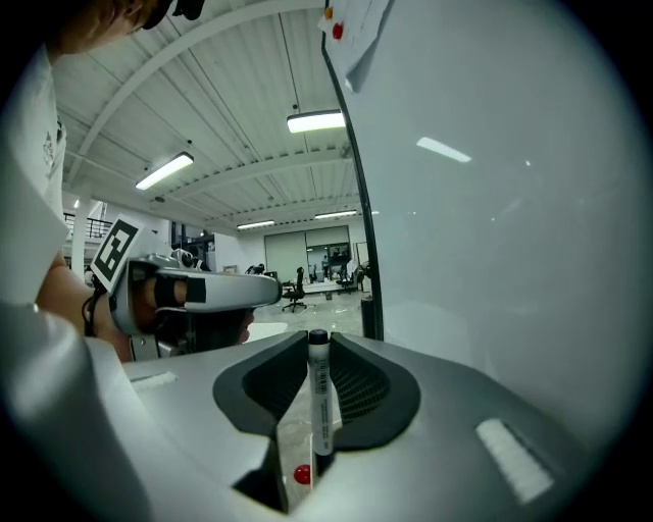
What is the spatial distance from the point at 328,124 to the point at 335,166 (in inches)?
52.11

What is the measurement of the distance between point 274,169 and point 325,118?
4.089 ft

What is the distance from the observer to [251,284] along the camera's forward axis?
0.393 feet

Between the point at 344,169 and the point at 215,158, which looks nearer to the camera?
the point at 215,158

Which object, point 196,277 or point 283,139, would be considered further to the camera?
point 283,139

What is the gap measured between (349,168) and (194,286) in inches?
123.20

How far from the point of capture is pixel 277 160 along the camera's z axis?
6.971 ft

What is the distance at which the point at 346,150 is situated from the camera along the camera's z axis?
5.586 feet

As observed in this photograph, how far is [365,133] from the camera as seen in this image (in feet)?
0.472

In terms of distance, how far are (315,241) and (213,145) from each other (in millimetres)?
3139

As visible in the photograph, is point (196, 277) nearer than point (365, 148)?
Yes

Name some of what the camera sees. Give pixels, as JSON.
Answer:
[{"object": "marker", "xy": [321, 398]}]

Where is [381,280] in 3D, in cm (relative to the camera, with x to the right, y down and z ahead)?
(6.2, 2.6, 16.4)

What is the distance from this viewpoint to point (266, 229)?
414.7 cm

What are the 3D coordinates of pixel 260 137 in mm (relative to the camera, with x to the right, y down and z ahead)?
(-848, -1592, 1631)

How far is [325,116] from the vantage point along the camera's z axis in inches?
46.18

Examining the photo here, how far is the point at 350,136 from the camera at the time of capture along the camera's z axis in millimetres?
182

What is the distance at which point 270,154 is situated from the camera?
6.647ft
